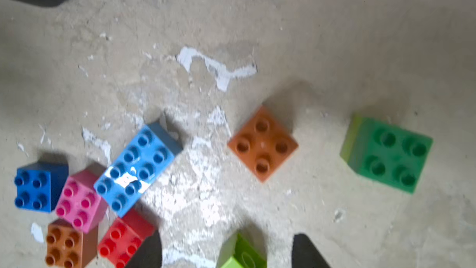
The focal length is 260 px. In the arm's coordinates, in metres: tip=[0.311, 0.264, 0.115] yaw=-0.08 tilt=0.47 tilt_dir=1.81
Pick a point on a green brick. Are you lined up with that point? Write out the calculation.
Green brick: pixel (387, 153)
Where the gripper would land: (247, 169)
Gap right in the picture ≈ 0.082 m
Gap up in the picture ≈ 0.023 m
Picture right, in the arm's axes = (cos(yaw), sin(yaw)) = (cos(-0.08), sin(-0.08)) = (0.997, -0.080)
Picture up, in the arm's axes = (-sin(yaw), cos(yaw)) = (0.080, 0.997)
Move = gap right * picture right + gap up * picture up = 0.082 * (0.997, -0.080) + 0.023 * (0.080, 0.997) = (0.084, 0.016) m
Target = tip + move = (0.311, 0.264) + (0.084, 0.016) = (0.395, 0.280) m
Length of the move = sqrt(0.084^2 + 0.016^2) = 0.086 m
Lined up (within 0.02 m)? 0.086 >= 0.02, so no
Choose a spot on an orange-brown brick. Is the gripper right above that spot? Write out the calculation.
Orange-brown brick: pixel (262, 142)
Where the gripper would land: (247, 169)
Gap right in the picture ≈ 0.012 m
Gap up in the picture ≈ 0.026 m
Picture right, in the arm's axes = (cos(yaw), sin(yaw)) = (cos(-0.08), sin(-0.08)) = (0.997, -0.080)
Picture up, in the arm's axes = (-sin(yaw), cos(yaw)) = (0.080, 0.997)
Move = gap right * picture right + gap up * picture up = 0.012 * (0.997, -0.080) + 0.026 * (0.080, 0.997) = (0.014, 0.025) m
Target = tip + move = (0.311, 0.264) + (0.014, 0.025) = (0.325, 0.289) m
Length of the move = sqrt(0.014^2 + 0.025^2) = 0.029 m
Lined up (within 0.02 m)? 0.029 >= 0.02, so no
